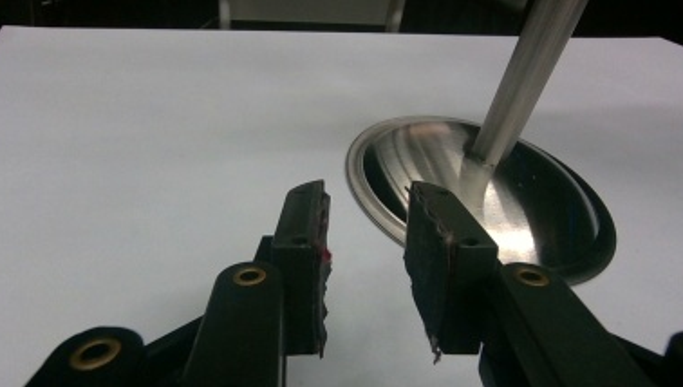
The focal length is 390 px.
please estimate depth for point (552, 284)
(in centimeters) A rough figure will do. Maybe 7 centimetres.
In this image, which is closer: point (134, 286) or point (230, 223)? Point (134, 286) is nearer.
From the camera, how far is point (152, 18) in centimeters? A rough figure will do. Roughly 145 centimetres.
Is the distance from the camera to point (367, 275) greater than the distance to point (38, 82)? No
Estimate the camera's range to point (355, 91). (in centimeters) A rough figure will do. It's about 30 centimetres away.
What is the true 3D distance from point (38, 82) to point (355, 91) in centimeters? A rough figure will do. Around 21 centimetres.
